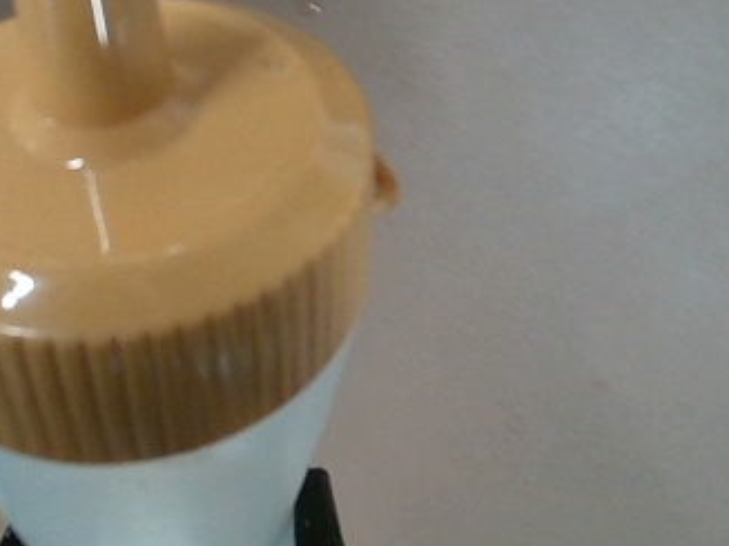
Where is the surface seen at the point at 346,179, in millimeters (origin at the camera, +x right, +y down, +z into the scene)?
(-2, -8, 78)

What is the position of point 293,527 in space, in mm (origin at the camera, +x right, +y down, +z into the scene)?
(-11, 37, 129)

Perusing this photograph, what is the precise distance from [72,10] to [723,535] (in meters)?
0.464

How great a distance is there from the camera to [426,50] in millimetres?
377

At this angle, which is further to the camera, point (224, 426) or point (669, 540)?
point (669, 540)

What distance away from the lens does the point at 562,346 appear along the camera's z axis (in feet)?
1.404

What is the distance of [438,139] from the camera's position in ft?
1.288

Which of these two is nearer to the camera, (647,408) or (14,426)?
(14,426)

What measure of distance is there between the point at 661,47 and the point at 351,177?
0.329 meters

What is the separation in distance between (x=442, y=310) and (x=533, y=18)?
0.142m

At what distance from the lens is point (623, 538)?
46.7 cm

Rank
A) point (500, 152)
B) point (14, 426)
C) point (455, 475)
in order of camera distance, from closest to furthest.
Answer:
point (14, 426)
point (500, 152)
point (455, 475)

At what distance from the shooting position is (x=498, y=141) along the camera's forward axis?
0.391m

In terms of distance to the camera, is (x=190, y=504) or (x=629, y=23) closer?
(x=190, y=504)

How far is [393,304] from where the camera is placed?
427 millimetres

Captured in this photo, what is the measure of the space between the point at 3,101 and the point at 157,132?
0.63 inches

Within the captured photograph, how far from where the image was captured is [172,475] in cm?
8.4

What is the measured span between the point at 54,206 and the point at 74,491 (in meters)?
0.031

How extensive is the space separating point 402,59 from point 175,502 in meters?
0.315

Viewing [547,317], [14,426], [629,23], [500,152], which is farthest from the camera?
[547,317]

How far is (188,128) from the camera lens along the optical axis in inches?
3.03

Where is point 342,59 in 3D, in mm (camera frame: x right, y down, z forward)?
(-10, -96, 381)

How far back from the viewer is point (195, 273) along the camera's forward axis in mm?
69
